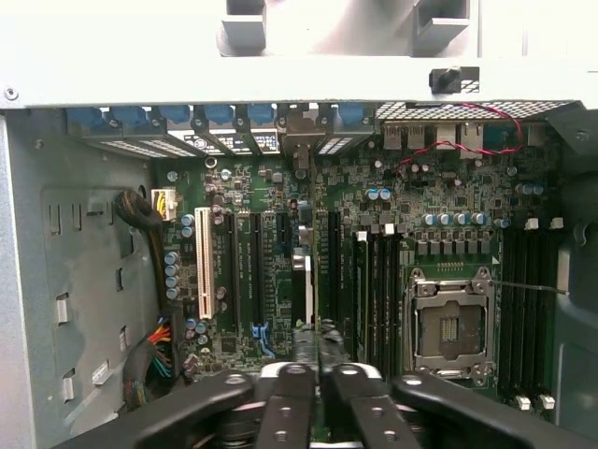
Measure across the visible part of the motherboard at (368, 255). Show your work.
True span ≈ 29.9 cm
Edges: (163, 242), (531, 266)
Span in pixels = sqrt((531 - 163)^2 + (266 - 242)^2) = 369 px
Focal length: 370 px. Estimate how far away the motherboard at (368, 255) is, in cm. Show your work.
Distance = focal length * true span / span in pixels = 370 * 29.9 / 369 = 30.0 cm
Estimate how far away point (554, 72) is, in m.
0.141
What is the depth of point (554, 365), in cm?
30.7
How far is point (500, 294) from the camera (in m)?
0.304
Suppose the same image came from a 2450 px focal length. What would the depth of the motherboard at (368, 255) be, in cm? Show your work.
Distance = focal length * true span / span in pixels = 2450 * 29.9 / 369 = 198.5 cm
